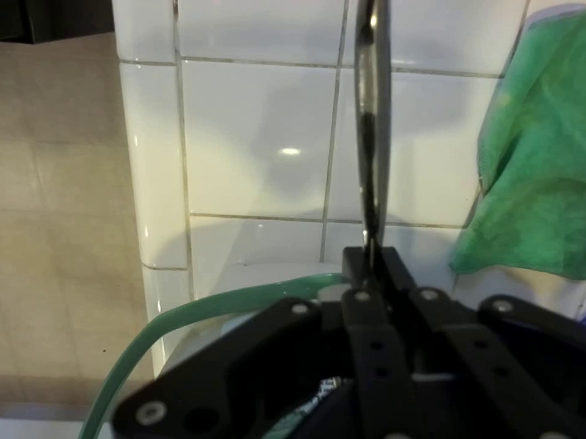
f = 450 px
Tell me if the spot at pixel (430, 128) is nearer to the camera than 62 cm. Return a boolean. True
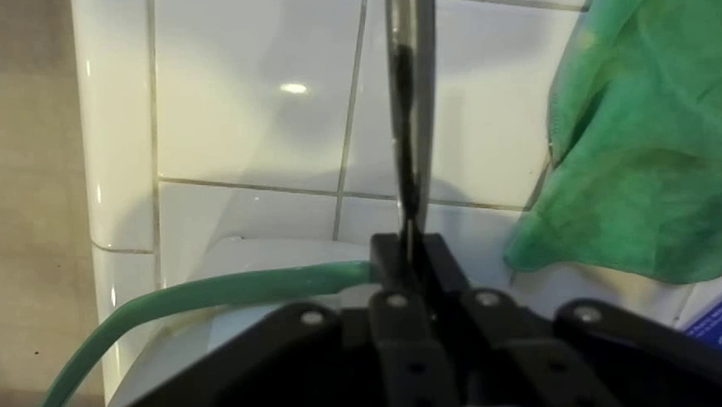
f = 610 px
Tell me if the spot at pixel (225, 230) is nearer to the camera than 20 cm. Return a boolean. False
